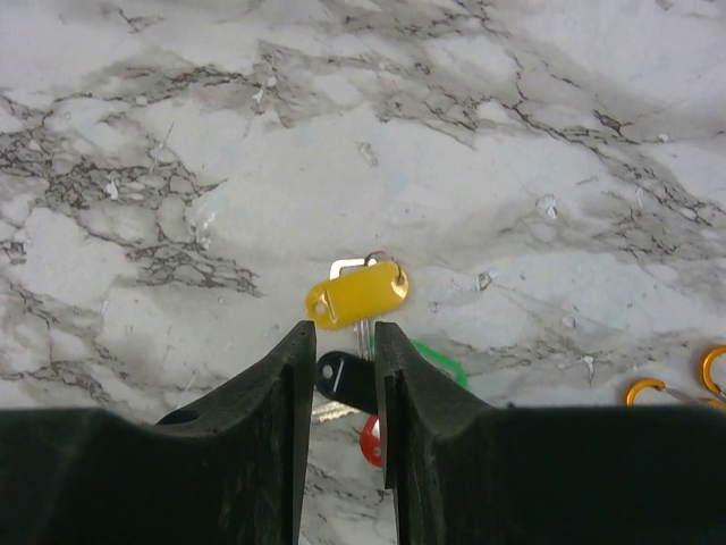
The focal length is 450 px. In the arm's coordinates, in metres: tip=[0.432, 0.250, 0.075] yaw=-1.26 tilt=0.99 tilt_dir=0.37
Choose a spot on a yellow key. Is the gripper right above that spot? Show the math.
Yellow key: pixel (356, 294)
Spot straight below the gripper: (359, 327)
Error right in the image ≈ 0.000 m
Error up in the image ≈ 0.015 m
Image right, in the arm's axes = (cos(yaw), sin(yaw)) = (cos(-1.26), sin(-1.26)) = (0.306, -0.952)
Image up, in the arm's axes = (-sin(yaw), cos(yaw)) = (0.952, 0.306)
Move = error right × image right + error up × image up = 0.000 × (0.306, -0.952) + 0.015 × (0.952, 0.306) = (0.014, 0.005) m
Goal = tip + move = (0.432, 0.250) + (0.014, 0.005) = (0.446, 0.255) m
Distance to move = √(0.014² + 0.005²) = 0.015 m
Lined up (within 0.02 m)? 0.015 < 0.02, so yes
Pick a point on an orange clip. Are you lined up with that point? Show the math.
Orange clip: pixel (669, 392)
Spot straight below the gripper: (359, 327)
Error right in the image ≈ 0.135 m
Error up in the image ≈ -0.030 m
Image right, in the arm's axes = (cos(yaw), sin(yaw)) = (cos(-1.26), sin(-1.26)) = (0.306, -0.952)
Image up, in the arm's axes = (-sin(yaw), cos(yaw)) = (0.952, 0.306)
Move = error right × image right + error up × image up = 0.135 × (0.306, -0.952) + (-0.030) × (0.952, 0.306) = (0.013, -0.138) m
Goal = tip + move = (0.432, 0.250) + (0.013, -0.138) = (0.445, 0.112) m
Distance to move = √(0.013² + (-0.138)²) = 0.139 m
Lined up (within 0.02 m)? 0.139 ≥ 0.02, so no
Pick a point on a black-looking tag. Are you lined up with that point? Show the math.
Black-looking tag: pixel (344, 377)
Spot straight below the gripper: (359, 327)
Error right in the image ≈ -0.006 m
Error up in the image ≈ -0.022 m
Image right, in the arm's axes = (cos(yaw), sin(yaw)) = (cos(-1.26), sin(-1.26)) = (0.306, -0.952)
Image up, in the arm's axes = (-sin(yaw), cos(yaw)) = (0.952, 0.306)
Move = error right × image right + error up × image up = -0.006 × (0.306, -0.952) + (-0.022) × (0.952, 0.306) = (-0.023, -0.001) m
Goal = tip + move = (0.432, 0.250) + (-0.023, -0.001) = (0.409, 0.249) m
Distance to move = √((-0.023)² + (-0.001)²) = 0.023 m
Lined up (within 0.02 m)? 0.023 ≥ 0.02, so no
